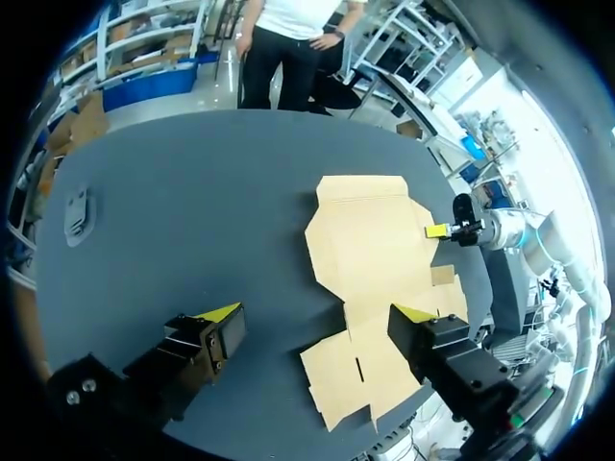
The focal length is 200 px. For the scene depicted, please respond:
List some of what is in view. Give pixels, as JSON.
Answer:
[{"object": "small grey metal stand", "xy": [77, 213]}]

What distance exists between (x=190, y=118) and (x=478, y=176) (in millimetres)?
4266

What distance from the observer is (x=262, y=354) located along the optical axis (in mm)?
211

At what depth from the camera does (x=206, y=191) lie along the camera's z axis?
26.3 cm

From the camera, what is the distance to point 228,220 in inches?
10.30

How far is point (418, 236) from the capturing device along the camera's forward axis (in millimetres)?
329

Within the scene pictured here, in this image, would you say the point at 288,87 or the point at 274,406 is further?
the point at 288,87

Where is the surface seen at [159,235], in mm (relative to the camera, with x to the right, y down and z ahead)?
(-211, -3, 211)

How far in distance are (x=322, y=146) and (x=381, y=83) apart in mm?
1365

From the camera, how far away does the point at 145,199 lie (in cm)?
21.6

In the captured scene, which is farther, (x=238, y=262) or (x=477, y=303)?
(x=477, y=303)

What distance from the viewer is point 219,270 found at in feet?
0.761

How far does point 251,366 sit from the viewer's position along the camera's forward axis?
7.83 inches

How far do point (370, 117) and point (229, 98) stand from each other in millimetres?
1726

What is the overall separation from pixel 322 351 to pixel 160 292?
0.218 m

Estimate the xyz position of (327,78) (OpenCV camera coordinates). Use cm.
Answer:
(9.2, -136.4, 133.2)

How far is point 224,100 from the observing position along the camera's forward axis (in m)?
1.356

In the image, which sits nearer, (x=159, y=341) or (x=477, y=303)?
(x=159, y=341)
